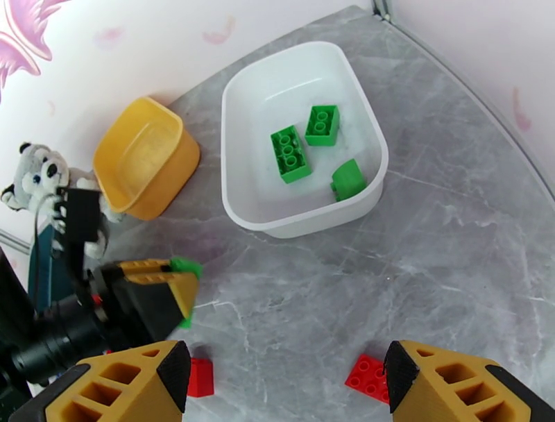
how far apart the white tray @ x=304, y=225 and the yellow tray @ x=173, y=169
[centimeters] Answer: In the real scene, the white tray @ x=304, y=225 and the yellow tray @ x=173, y=169 are separated by 20.8 centimeters, point to point.
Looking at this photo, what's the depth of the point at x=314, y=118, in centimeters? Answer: In this image, the depth of the point at x=314, y=118 is roughly 33.8 centimeters.
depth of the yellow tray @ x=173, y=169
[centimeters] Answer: The distance between the lens and the yellow tray @ x=173, y=169 is 36.8 centimeters.
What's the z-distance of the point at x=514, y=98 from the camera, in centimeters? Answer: The camera is separated from the point at x=514, y=98 by 26.7 centimeters.
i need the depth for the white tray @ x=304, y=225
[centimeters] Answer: The camera depth at the white tray @ x=304, y=225 is 26.6 centimeters.
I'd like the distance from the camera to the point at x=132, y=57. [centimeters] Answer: The distance between the lens and the point at x=132, y=57 is 41.3 centimeters.
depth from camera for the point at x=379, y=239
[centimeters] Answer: The camera depth at the point at x=379, y=239 is 27.5 centimeters.
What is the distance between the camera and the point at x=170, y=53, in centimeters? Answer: Looking through the camera, the point at x=170, y=53 is about 43.8 centimeters away.
